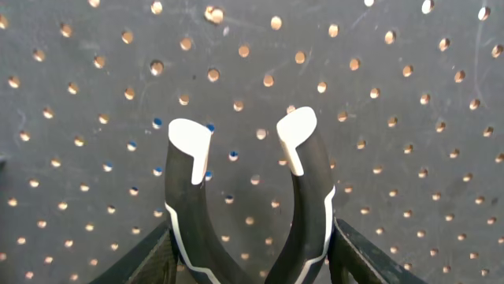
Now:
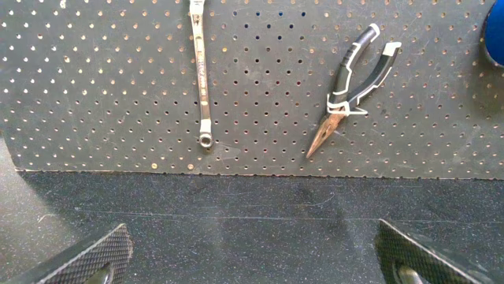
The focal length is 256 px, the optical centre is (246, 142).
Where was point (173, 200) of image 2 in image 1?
out of view
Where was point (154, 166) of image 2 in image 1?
out of view
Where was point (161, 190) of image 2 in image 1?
out of view
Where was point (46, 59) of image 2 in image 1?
out of view
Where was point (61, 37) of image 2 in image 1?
out of view
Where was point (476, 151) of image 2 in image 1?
out of view
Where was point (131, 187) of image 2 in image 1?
out of view
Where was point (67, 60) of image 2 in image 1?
out of view
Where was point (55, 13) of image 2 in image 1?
out of view
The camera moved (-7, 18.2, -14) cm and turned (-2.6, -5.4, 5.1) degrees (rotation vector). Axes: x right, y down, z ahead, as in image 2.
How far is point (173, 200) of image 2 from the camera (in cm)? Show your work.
In image 1: out of view, so can't triangulate
Depth: about 32.7 cm
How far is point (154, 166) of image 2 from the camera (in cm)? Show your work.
In image 1: out of view, so can't triangulate
Depth: about 37.3 cm
